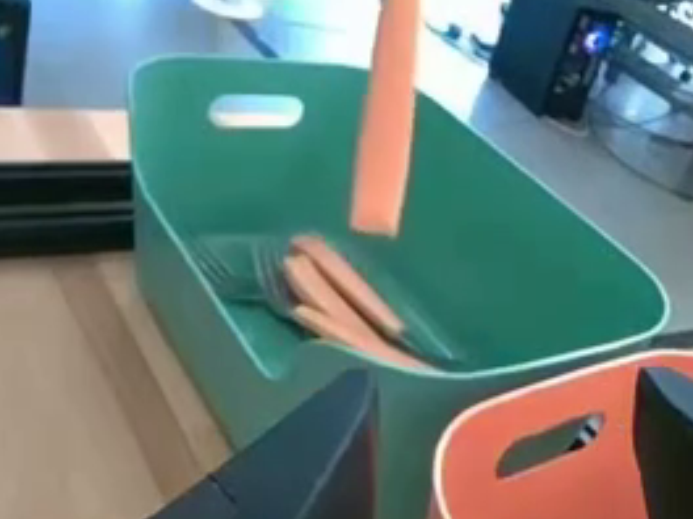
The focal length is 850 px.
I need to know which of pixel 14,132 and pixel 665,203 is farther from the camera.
pixel 665,203
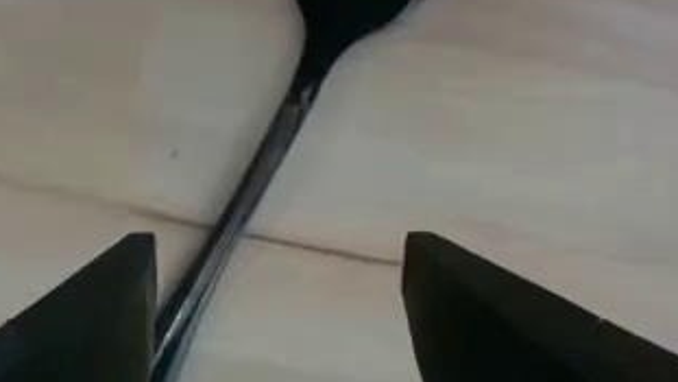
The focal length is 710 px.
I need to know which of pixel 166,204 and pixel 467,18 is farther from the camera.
pixel 166,204
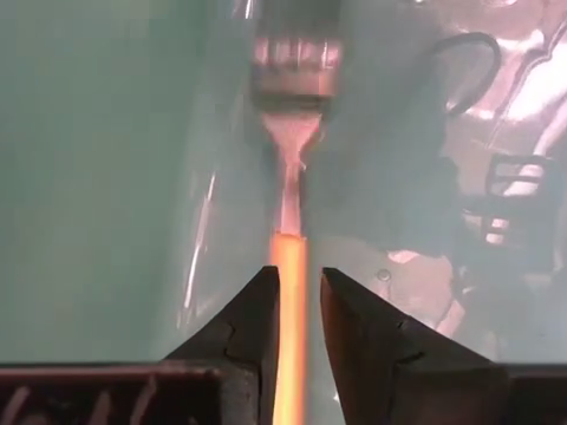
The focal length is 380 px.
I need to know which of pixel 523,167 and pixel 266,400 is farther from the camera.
pixel 523,167
